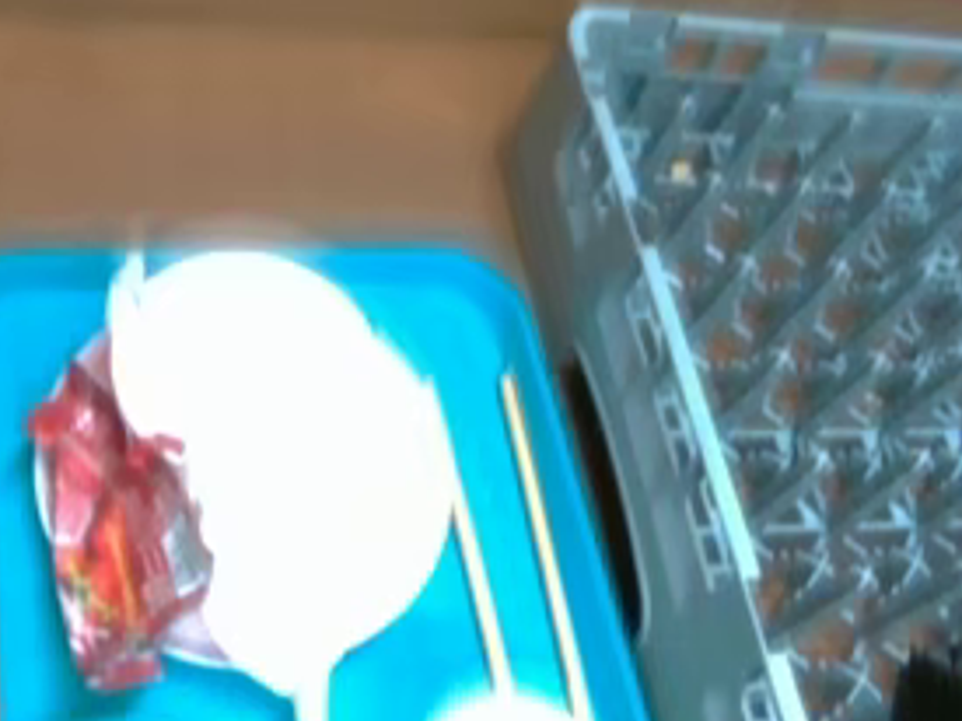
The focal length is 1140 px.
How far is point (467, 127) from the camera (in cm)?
69.3
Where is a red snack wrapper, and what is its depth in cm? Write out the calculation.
Pixel: (120, 509)
Edge pixels: (79, 361), (158, 677)
Size in the image = sqrt((158 - 79)^2 + (677 - 361)^2) = 326 px
Actual size ≈ 13.7 cm
Depth = focal length * actual size / size in the image = 1140 * 13.7 / 326 = 47.9 cm
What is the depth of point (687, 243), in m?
0.642
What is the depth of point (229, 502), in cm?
44.0
